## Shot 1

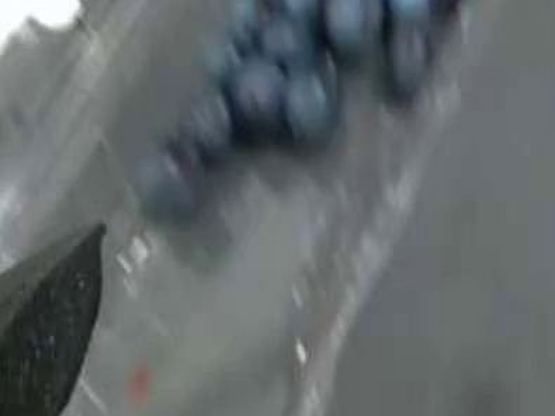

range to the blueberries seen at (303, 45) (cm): 23.6
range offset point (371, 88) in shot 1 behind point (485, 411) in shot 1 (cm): 5.5
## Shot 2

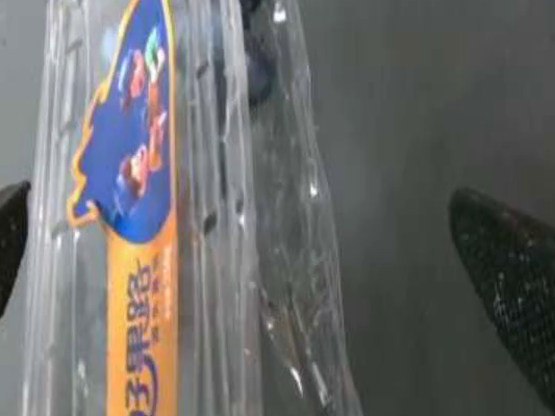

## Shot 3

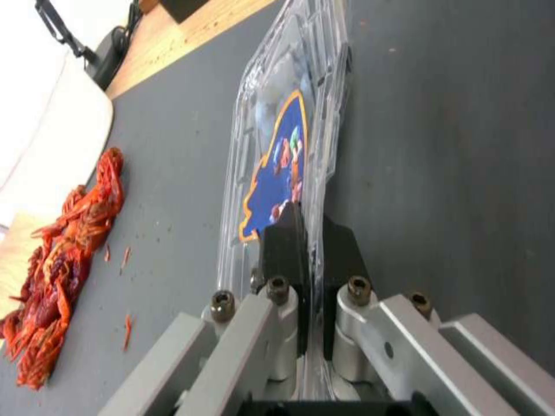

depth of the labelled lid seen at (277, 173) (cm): 15.9
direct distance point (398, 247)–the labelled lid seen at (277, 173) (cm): 7.2
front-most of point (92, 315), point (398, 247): point (398, 247)
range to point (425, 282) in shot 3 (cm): 13.7
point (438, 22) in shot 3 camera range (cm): 18.1
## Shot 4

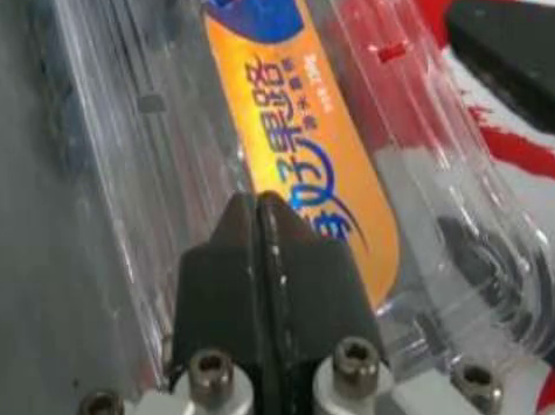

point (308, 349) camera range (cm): 10.2
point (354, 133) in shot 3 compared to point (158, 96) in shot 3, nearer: point (354, 133) in shot 3
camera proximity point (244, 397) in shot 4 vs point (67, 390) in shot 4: point (244, 397) in shot 4
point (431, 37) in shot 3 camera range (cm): 18.0
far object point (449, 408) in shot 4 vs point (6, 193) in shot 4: point (6, 193) in shot 4
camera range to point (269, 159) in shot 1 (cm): 23.7
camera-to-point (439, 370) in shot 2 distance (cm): 15.5
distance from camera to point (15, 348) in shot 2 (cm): 21.1
